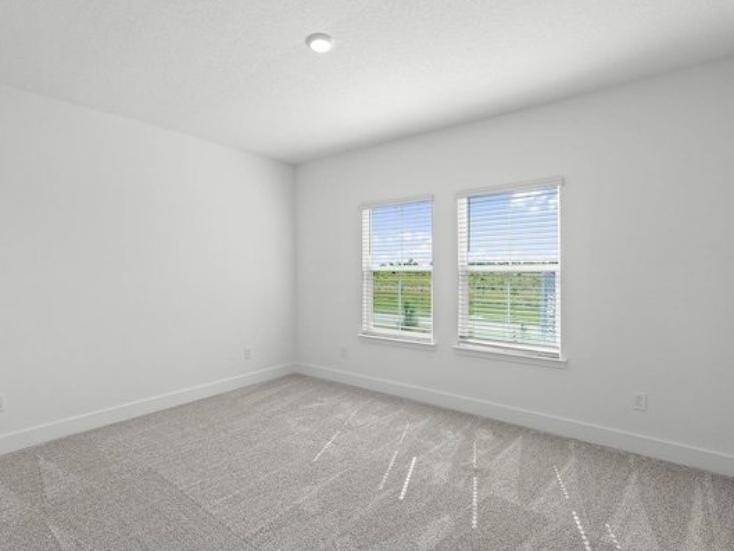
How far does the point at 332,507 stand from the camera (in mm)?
2257

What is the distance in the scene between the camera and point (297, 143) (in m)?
4.28

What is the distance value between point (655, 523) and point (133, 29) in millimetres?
3769

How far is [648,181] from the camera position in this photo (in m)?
2.93

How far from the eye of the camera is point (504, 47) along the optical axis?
2501 millimetres

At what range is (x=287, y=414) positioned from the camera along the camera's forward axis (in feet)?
12.0

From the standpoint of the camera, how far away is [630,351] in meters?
3.02

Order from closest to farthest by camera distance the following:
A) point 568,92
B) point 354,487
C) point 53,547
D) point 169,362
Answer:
point 53,547
point 354,487
point 568,92
point 169,362

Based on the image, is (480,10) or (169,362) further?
(169,362)

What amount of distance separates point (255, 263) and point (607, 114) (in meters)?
3.56

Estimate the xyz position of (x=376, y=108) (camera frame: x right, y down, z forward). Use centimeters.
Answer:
(7, -138, 340)

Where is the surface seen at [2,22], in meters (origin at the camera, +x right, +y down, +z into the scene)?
(-1.95, -1.35, 2.09)

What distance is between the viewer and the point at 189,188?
157 inches

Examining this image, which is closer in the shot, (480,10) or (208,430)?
(480,10)

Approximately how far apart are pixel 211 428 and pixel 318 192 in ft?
9.23

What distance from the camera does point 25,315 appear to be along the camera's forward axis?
2.93 m

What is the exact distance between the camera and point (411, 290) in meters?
4.28

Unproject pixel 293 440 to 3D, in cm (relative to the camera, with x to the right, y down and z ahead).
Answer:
(-56, 124, 312)

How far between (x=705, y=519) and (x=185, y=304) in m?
4.04

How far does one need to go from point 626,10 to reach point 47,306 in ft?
13.7

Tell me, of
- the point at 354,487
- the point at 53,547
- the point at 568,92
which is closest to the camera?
the point at 53,547

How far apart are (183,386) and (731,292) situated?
435cm

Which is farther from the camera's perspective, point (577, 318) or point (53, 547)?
point (577, 318)
